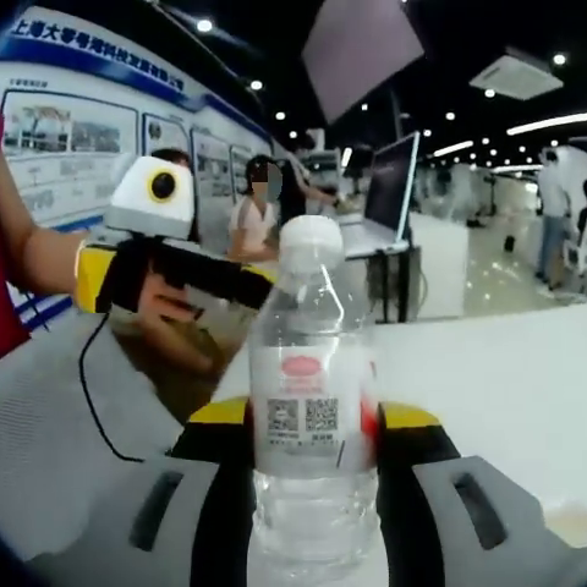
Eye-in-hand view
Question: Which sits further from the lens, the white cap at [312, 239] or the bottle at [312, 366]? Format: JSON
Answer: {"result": "white cap"}

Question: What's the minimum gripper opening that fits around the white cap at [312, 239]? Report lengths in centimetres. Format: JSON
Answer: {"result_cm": 3.0}

